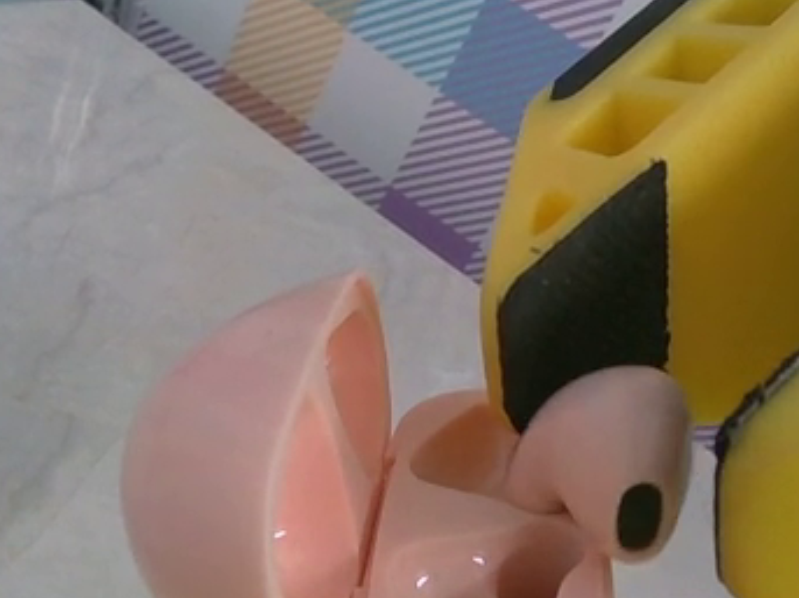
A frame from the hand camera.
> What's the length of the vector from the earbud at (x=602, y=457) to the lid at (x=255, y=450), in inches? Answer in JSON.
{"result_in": 1.1}
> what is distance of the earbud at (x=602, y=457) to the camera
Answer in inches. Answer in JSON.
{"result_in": 3.0}
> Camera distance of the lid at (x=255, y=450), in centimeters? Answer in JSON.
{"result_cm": 6.0}
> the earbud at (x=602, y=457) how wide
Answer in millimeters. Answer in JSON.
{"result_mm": 14}
